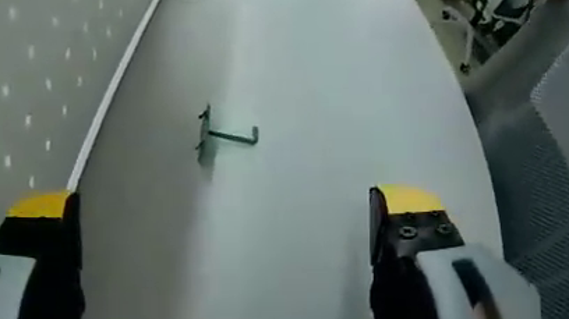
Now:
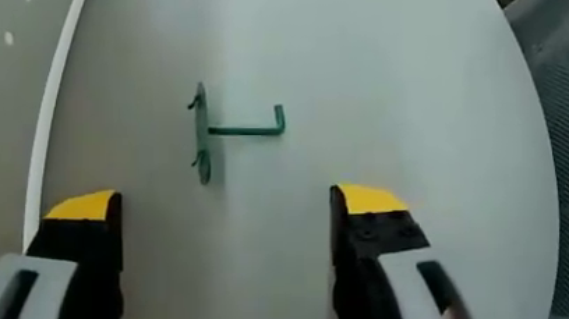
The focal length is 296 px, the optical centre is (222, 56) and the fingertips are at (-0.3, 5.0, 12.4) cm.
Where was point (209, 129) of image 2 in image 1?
[209, 131]
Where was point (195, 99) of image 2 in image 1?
[204, 112]
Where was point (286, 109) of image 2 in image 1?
[261, 130]
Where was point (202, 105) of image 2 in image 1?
[207, 117]
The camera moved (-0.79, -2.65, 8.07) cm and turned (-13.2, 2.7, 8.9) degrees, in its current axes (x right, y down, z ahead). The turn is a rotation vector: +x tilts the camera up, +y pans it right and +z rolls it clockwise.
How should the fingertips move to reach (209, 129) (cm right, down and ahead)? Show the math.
In image 1: (209, 131)
Lens distortion: small
Without the rotation = (209, 131) rotated by (13.2, -2.7, -8.9) degrees = (202, 64)
Disparity in y = 64 - 129 = -65 px
Pixels from centre = 64 - 56 = 8 px
Depth = (focal length * move down - pixels from centre * move ahead) / disparity = (296 * (-2.65) - 8 * 8.07) / (-65) = (-784.4 - 64.56) / (-65) = -848.96 / (-65) = 13.1 cm
Right of the camera = (x - centre x) * depth / focal length = (209 - 222) * 13.1 / 296 = -0.6 cm
Down from the camera = (y - centre y) * depth / focal length = (129 - 56) * 13.1 / 296 = 3.2 cm
From the fingertips = (right, down, depth) - fingertips = (-0.6, 3.2, 13.1) - (-0.3, 5.0, 12.4) = (-0.3, -1.8, 0.7) cm
Between the fingers? maybe
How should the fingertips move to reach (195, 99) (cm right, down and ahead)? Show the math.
In image 1: (204, 112)
Lens distortion: small
Without the rotation = (204, 112) rotated by (13.2, -2.7, -8.9) degrees = (194, 47)
Disparity in y = 47 - 99 = -52 px
Pixels from centre = 47 - 56 = -9 px
Depth = (focal length * move down - pixels from centre * move ahead) / disparity = (296 * (-2.65) - (-9) * 8.07) / (-52) = (-784.4 - (-72.63)) / (-52) = -711.77 / (-52) = 13.7 cm
Right of the camera = (x - centre x) * depth / focal length = (195 - 222) * 13.7 / 296 = -1.2 cm
Down from the camera = (y - centre y) * depth / focal length = (99 - 56) * 13.7 / 296 = 2.0 cm
From the fingertips = (right, down, depth) - fingertips = (-1.2, 2.0, 13.7) - (-0.3, 5.0, 12.4) = (-0.9, -3.0, 1.3) cm
Between the fingers? no
